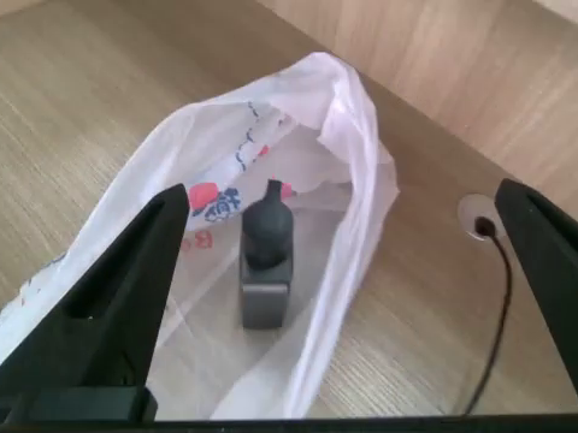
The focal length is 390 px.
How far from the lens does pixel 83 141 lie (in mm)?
413

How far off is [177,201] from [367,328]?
0.28 meters

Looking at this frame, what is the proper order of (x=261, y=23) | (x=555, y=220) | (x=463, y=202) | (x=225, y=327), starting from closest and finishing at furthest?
(x=555, y=220) → (x=225, y=327) → (x=463, y=202) → (x=261, y=23)

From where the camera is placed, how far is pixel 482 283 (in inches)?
15.05

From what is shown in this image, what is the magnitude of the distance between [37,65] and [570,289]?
0.55m

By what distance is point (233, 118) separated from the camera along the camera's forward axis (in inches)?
12.84

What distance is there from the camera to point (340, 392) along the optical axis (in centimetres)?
32.3

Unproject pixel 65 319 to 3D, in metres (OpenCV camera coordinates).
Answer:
(-0.042, 0.019, 0.076)

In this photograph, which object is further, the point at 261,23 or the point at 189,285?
the point at 261,23

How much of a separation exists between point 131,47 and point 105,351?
504 millimetres

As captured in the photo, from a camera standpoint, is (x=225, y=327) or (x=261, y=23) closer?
(x=225, y=327)

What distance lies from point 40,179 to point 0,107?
0.11 metres

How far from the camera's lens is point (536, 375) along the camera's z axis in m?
0.34

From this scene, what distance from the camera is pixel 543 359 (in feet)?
1.15

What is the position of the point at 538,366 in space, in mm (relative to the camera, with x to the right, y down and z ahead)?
(229, 138, 346)

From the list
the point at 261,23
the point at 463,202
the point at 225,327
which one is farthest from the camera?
the point at 261,23

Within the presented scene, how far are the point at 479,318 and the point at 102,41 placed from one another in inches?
20.88

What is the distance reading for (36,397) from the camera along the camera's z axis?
0.06 meters

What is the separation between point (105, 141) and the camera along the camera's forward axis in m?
0.42

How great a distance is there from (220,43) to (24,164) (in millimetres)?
270

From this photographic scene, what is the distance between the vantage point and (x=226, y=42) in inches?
20.27

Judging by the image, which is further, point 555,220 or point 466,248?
point 466,248

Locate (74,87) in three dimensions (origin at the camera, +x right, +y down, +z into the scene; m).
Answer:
(-0.240, -0.145, 0.449)
